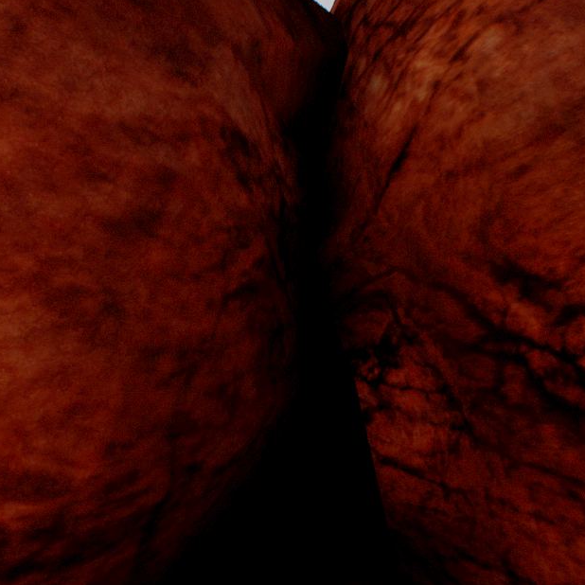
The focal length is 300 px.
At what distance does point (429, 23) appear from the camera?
11.2ft

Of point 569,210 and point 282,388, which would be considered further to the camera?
point 282,388

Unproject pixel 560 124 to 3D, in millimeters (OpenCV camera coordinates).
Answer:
(2218, -1389, 2520)

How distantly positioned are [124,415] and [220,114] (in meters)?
2.45

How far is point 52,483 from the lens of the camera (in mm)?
1946

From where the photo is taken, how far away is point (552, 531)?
118 inches

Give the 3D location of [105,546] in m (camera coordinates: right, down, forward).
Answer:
(-1.49, 2.02, 2.39)

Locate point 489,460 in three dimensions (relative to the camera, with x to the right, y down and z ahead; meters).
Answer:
(2.20, 1.88, 3.38)

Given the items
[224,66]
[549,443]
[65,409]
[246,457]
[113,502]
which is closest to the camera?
[65,409]

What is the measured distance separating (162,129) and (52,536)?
9.73 ft

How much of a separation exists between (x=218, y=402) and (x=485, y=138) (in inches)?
139

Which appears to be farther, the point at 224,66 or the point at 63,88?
the point at 224,66

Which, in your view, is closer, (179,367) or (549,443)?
(179,367)

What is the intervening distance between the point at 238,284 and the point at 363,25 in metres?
4.23

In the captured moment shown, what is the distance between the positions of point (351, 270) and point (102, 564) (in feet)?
13.9

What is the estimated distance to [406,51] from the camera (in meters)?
3.57

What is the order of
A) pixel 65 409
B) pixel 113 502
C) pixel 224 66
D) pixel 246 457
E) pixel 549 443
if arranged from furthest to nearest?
pixel 246 457 → pixel 549 443 → pixel 224 66 → pixel 113 502 → pixel 65 409

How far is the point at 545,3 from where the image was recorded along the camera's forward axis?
2.72 metres

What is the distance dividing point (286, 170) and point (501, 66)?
232 cm

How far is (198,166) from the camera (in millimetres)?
2393

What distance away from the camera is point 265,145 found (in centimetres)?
320

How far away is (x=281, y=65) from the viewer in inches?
129

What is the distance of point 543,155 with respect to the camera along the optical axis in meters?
2.56
